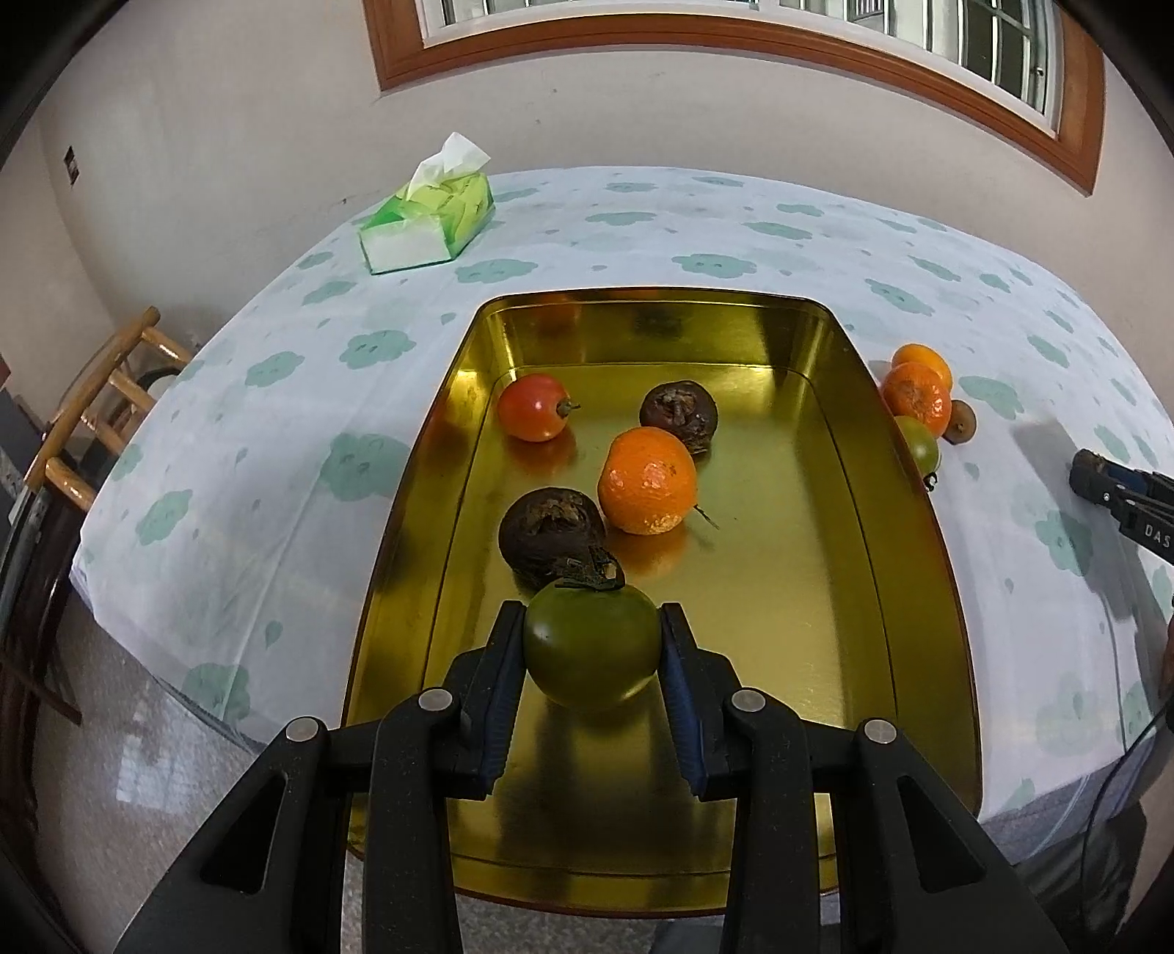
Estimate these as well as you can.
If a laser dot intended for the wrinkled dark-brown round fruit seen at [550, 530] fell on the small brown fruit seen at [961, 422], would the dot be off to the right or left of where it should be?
right
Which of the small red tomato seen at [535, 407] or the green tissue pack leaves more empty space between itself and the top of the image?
the small red tomato
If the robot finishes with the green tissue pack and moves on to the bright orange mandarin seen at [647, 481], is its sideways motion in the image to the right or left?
right
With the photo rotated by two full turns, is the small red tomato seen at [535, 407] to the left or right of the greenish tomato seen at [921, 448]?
left
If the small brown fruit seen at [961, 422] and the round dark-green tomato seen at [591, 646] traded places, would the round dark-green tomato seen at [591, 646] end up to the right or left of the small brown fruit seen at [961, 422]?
right
